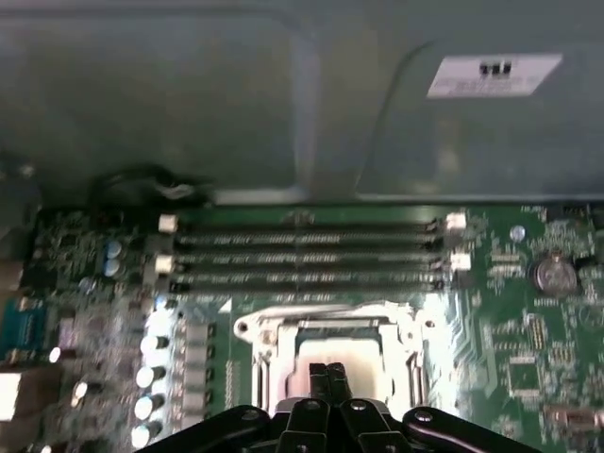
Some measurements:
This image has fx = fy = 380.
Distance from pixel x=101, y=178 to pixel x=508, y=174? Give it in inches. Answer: 7.3 in
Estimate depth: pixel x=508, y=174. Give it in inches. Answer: 6.7 in
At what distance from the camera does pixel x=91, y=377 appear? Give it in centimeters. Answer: 18.3 cm
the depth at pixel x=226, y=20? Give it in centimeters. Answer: 8.4 cm
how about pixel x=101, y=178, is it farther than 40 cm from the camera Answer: no
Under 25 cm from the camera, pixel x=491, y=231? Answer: yes
